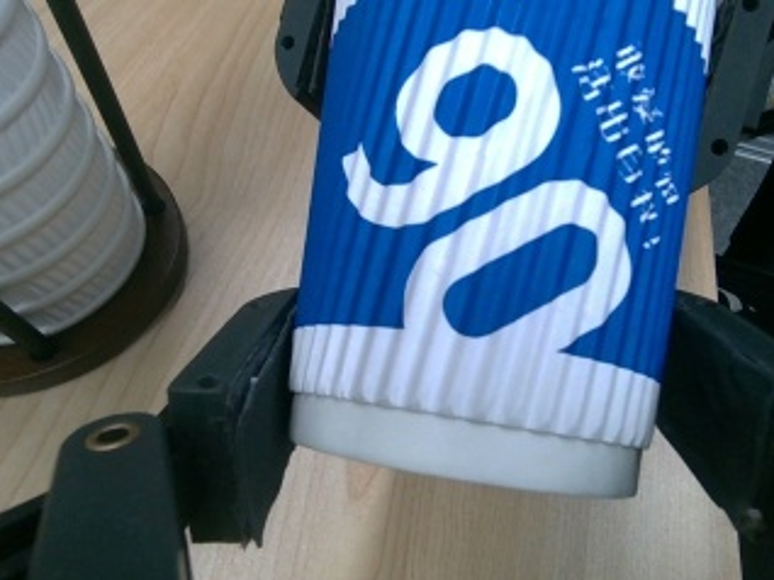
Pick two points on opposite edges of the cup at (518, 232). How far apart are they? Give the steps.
True size ~ 4.9 cm
Edge pixels: (313, 205), (678, 253)
Size in the image = sqrt((678 - 313)**2 + (253 - 205)**2) = 368 px
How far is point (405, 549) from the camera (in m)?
0.16
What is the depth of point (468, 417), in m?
0.06
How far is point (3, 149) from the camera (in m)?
0.12
